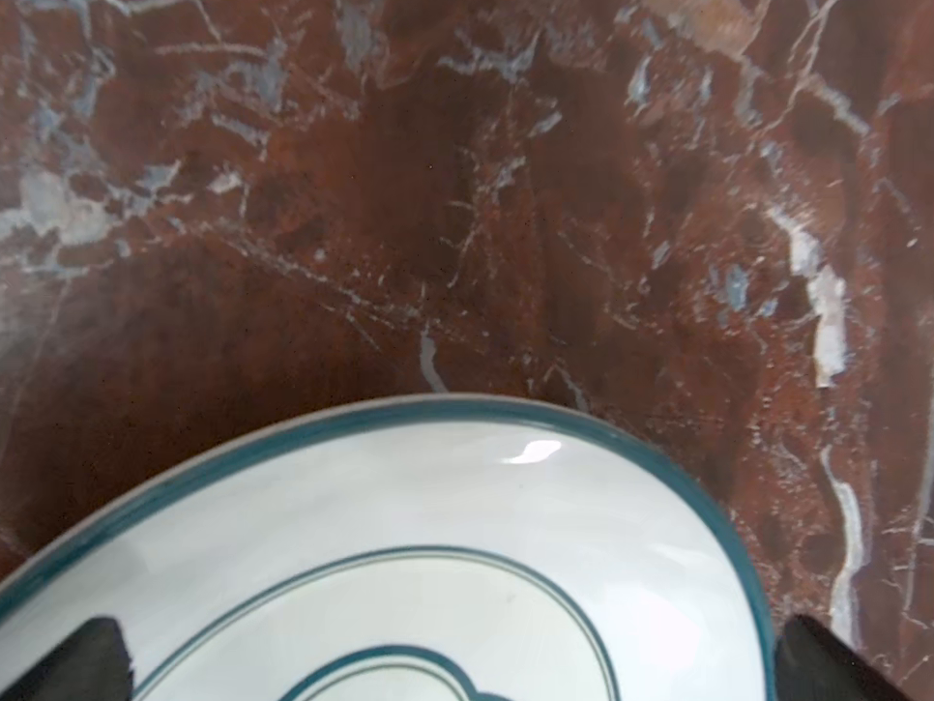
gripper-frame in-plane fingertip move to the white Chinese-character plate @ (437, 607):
left: 0.1 centimetres, then down: 2.8 centimetres
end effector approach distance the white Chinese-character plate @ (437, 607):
3.1 centimetres
